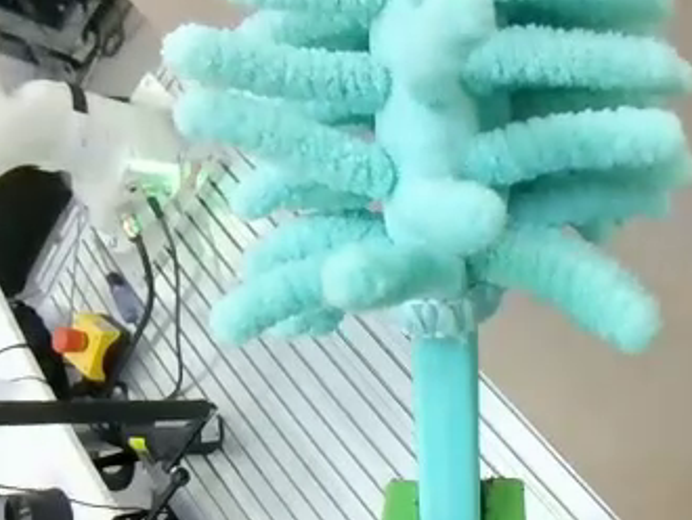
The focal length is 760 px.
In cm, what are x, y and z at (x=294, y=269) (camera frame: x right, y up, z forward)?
(-0.8, -0.1, 11.4)

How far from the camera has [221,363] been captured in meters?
0.989

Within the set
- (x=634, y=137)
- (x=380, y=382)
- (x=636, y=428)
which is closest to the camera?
(x=634, y=137)

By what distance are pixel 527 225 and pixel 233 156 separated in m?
0.940

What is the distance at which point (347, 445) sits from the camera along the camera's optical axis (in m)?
0.865

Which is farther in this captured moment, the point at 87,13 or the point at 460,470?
the point at 87,13

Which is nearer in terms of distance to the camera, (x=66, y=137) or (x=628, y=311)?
(x=628, y=311)

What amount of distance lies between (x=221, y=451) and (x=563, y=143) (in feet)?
3.054

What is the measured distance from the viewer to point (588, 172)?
0.104 meters

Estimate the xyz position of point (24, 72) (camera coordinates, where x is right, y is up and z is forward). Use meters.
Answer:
(-1.126, 0.660, 2.440)

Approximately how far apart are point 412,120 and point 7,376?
1.134m

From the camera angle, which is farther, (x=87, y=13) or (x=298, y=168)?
(x=87, y=13)

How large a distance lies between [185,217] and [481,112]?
0.985 m

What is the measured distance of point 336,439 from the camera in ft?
2.865

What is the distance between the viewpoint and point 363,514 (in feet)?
2.762

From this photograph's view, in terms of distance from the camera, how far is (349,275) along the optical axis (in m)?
0.098

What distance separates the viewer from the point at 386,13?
9.9 centimetres

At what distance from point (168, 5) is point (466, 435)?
0.935 meters

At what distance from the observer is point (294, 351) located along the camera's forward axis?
922 millimetres

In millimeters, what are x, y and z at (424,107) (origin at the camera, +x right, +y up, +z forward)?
(10, 20, 98)

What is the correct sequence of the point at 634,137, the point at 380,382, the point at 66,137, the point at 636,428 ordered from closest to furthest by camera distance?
the point at 634,137
the point at 636,428
the point at 380,382
the point at 66,137

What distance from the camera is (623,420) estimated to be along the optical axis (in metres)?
0.557
